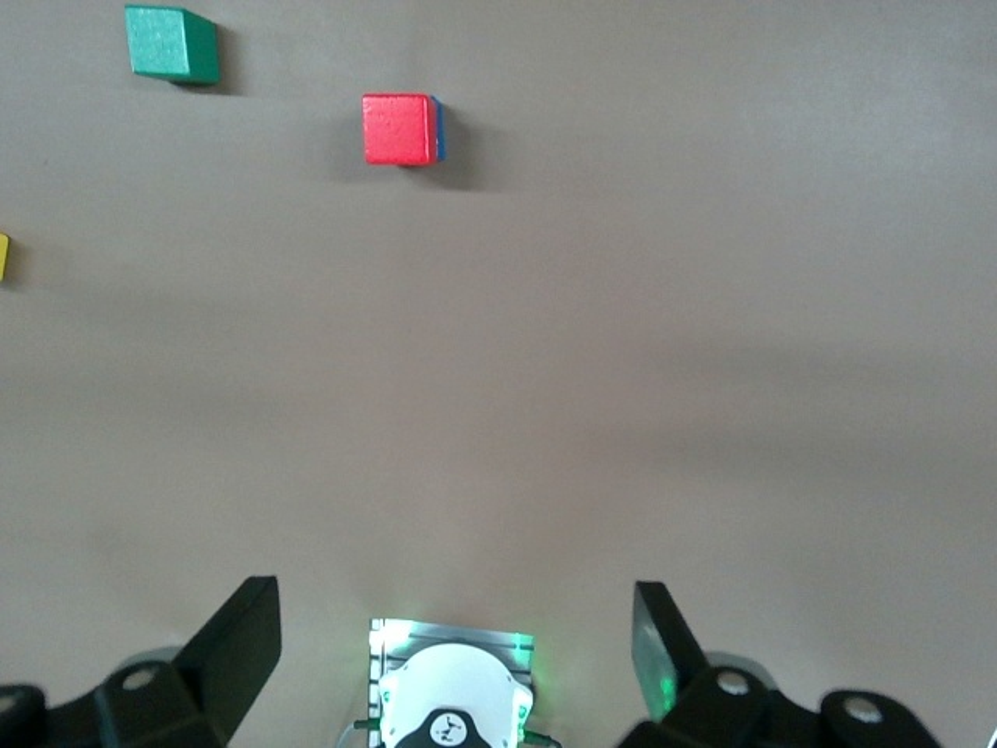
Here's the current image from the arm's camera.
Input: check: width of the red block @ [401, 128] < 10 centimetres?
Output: yes
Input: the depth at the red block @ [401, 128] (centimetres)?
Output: 45.1 centimetres
